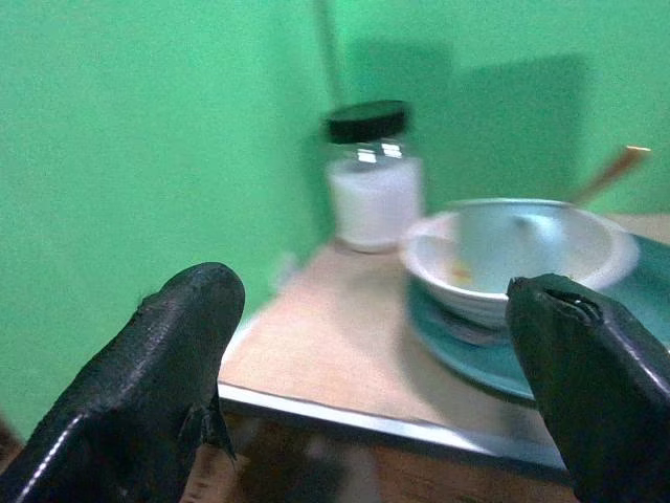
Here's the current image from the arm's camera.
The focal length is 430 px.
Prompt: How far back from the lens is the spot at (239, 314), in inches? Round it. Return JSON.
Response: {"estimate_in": 4}

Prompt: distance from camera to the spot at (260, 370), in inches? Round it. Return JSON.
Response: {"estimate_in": 14}

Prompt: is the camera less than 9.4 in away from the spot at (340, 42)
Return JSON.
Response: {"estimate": false}

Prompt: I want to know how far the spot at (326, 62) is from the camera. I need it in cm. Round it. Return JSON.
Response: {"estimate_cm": 49}

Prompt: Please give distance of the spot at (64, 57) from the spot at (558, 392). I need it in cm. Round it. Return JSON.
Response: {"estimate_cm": 32}

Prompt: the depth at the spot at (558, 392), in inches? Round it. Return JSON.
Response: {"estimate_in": 3}

